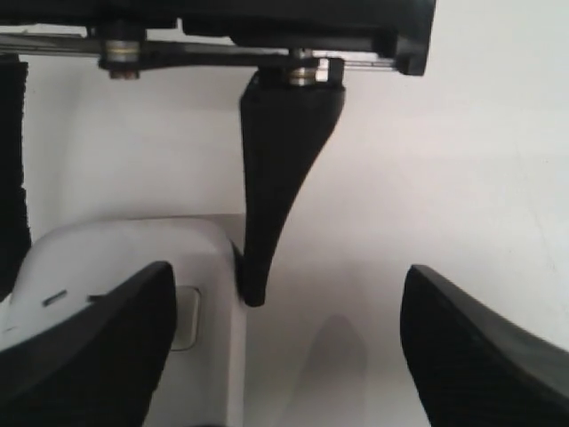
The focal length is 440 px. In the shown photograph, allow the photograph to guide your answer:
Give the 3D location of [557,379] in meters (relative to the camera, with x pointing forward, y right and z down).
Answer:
(0.064, 0.040, 0.027)

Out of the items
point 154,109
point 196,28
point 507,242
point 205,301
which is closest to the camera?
point 196,28

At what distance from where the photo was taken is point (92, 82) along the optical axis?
0.666 ft

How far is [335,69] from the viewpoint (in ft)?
0.343

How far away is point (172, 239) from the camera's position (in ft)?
0.459

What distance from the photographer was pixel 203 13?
8.8 cm

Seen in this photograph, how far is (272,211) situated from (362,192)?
0.064 meters

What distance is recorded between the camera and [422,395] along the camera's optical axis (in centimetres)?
10.7

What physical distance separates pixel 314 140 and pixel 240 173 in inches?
2.98

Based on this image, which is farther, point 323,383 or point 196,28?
point 323,383

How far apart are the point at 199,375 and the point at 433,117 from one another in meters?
0.133

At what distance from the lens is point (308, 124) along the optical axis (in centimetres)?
10.4

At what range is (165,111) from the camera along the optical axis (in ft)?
0.634

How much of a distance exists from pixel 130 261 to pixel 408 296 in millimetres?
84

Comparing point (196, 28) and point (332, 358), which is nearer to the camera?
point (196, 28)

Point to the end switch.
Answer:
[188, 318]

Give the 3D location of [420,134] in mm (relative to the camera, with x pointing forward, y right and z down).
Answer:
(179, 56, -24)

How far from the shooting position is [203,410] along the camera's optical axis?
0.119 meters
